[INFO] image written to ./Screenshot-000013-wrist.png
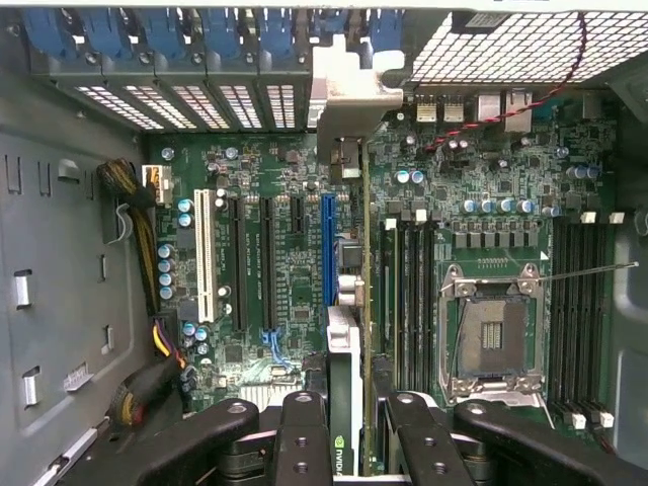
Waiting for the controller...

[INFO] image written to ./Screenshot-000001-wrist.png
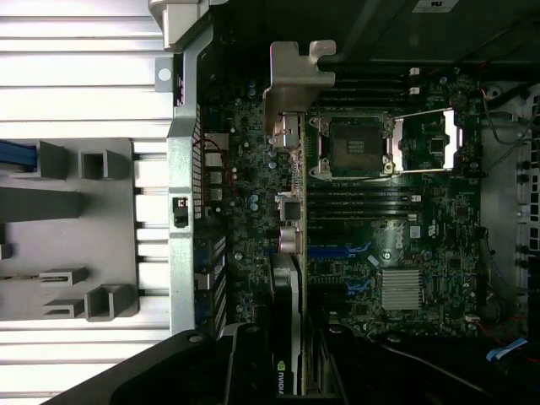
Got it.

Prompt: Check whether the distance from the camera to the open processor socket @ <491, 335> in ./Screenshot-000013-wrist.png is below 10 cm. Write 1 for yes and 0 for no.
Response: 0

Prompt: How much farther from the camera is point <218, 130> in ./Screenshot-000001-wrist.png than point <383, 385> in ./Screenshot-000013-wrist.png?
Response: 23.8 cm

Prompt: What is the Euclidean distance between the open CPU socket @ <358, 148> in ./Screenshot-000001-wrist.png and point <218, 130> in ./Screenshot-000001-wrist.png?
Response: 15.4 cm

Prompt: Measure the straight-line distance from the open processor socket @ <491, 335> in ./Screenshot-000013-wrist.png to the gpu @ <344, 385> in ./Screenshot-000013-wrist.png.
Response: 19.0 cm

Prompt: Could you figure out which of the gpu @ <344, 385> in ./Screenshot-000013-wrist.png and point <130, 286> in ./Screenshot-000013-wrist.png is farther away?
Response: Point <130, 286> in ./Screenshot-000013-wrist.png

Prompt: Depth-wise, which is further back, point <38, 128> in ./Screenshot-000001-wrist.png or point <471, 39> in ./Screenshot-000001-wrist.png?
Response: Point <38, 128> in ./Screenshot-000001-wrist.png

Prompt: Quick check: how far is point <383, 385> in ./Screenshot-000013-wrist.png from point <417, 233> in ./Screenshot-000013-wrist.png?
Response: 16.0 cm

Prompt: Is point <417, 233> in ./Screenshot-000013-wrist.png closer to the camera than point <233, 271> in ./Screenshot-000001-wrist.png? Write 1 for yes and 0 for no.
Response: 1

